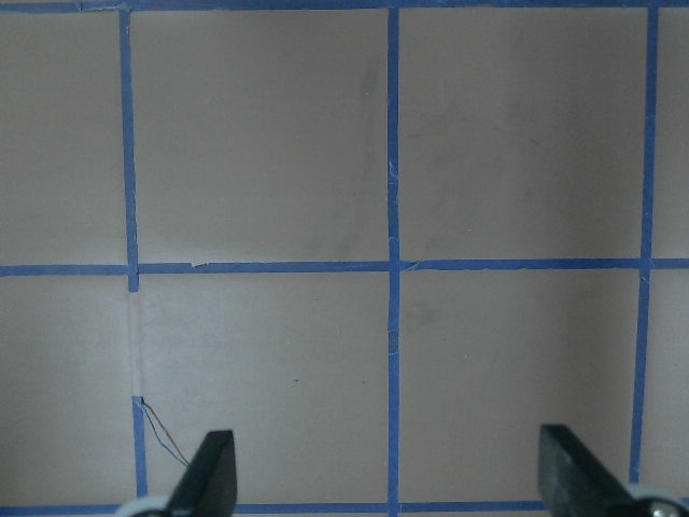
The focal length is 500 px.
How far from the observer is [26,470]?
1.602 feet

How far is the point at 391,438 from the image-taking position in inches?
19.19

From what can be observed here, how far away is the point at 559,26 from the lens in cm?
45.3

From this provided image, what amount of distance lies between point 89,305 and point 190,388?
12.3 cm

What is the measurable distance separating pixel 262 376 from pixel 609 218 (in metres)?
0.36

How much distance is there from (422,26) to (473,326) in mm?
281

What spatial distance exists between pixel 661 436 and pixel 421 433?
0.776ft

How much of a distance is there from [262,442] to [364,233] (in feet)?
0.74

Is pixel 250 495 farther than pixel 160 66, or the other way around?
pixel 250 495

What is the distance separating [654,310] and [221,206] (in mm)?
422

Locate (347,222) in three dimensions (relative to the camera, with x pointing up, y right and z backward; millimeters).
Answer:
(34, 0, -468)

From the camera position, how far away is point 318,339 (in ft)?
1.57

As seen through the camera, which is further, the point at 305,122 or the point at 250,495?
the point at 250,495

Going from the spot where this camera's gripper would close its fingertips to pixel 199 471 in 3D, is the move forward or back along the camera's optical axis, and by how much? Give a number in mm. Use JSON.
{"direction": "back", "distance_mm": 39}

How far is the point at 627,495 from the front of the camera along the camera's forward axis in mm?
111

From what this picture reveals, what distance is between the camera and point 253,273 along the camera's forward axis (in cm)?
47.2

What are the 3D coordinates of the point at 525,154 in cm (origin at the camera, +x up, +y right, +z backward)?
(9.6, 16.6, -46.3)

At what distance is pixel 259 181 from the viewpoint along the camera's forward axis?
46.4 cm

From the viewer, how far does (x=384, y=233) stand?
18.46 inches

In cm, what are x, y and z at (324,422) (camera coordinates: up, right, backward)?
(-15.9, -2.1, -48.5)

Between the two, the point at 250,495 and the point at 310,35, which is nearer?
the point at 310,35

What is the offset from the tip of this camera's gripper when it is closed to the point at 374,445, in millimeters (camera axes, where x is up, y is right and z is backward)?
(-124, 15, -328)

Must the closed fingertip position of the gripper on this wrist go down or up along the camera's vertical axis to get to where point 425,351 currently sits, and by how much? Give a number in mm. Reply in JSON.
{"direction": "down", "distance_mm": 31}

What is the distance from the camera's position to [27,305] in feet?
1.55

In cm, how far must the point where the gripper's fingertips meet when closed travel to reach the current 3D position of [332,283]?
31.6
